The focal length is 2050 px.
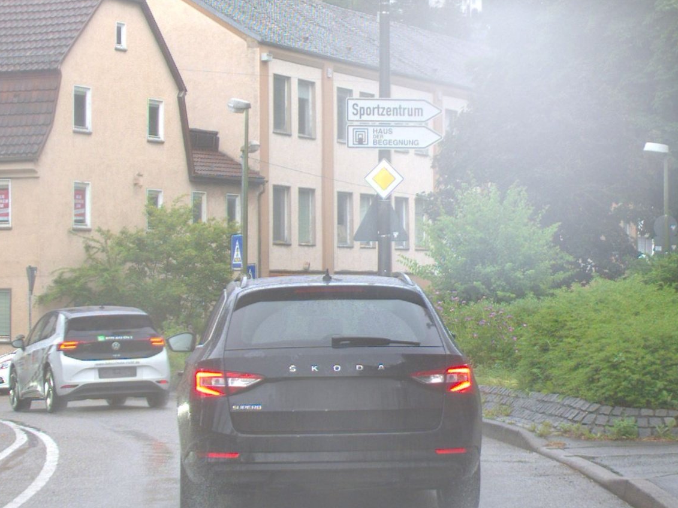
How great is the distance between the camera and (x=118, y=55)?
59431 mm

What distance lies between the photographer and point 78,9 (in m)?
59.4

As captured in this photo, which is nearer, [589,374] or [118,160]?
[589,374]

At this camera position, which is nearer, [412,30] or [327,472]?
[327,472]

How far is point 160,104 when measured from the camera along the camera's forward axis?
61501mm

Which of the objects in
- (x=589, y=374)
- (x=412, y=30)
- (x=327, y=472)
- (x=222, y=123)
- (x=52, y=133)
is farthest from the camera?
(x=222, y=123)

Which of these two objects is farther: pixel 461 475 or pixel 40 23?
pixel 40 23

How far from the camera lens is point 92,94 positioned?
5826 centimetres

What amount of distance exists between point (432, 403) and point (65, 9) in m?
50.0

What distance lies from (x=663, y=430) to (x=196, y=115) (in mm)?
46880

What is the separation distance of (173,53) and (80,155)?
5.96 meters

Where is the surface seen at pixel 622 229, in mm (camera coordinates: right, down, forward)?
(6357, -556, 46040)

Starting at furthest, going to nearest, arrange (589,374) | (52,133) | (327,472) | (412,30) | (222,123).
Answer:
(222,123) → (52,133) → (412,30) → (589,374) → (327,472)

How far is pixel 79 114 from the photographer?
5767 cm

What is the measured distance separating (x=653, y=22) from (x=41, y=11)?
18.0m

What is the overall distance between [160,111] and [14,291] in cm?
760

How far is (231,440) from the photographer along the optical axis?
35.7ft

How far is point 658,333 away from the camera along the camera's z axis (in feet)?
60.0

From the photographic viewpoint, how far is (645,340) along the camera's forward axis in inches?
719

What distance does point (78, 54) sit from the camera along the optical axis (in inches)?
2269

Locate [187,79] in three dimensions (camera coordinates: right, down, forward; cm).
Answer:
(-464, -531, 6284)

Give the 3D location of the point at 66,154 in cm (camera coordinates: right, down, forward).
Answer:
(-756, -273, 5716)

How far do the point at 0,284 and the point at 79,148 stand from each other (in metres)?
4.39
